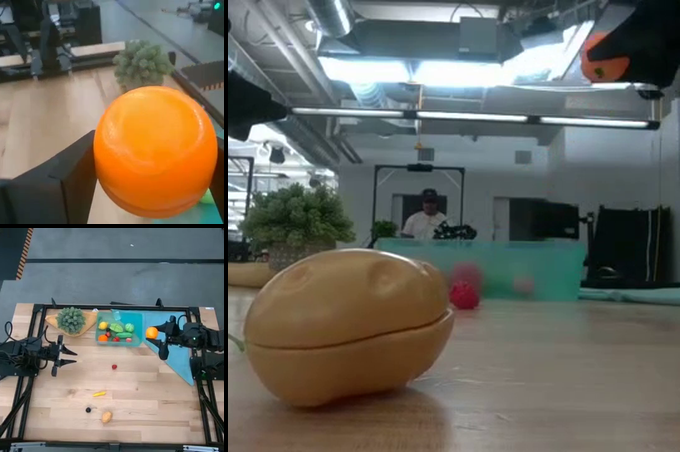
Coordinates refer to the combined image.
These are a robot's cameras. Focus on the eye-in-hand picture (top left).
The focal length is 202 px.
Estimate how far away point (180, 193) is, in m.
0.077
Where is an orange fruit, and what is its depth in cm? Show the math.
Position in the image: (155, 151)
Edges: (93, 152), (217, 152)
Apparent size = 217 - 93 = 124 px
Physical size: about 5.1 cm
Distance from the camera = focal length * physical size / apparent size = 202 * 5.1 / 124 = 8.3 cm
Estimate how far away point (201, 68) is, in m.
2.599
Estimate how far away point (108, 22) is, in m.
3.811
